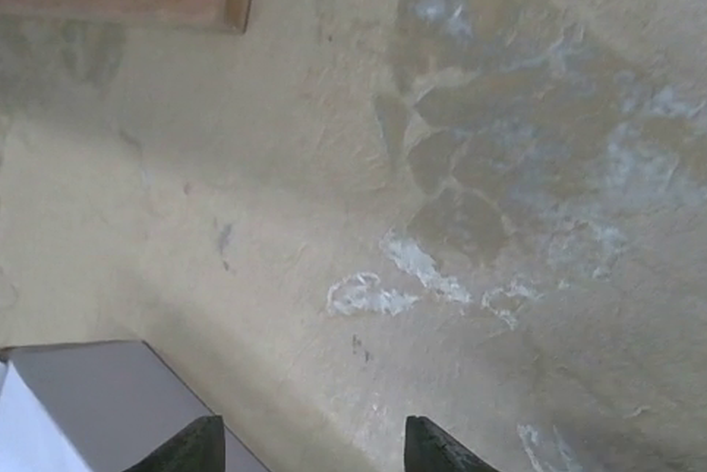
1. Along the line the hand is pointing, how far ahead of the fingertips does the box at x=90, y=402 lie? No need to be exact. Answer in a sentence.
The forward distance from the fingertips along the approach axis to the box at x=90, y=402 is 5 centimetres.
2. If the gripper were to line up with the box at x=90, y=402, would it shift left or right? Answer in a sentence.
To center on the box at x=90, y=402, the arm must translate left.
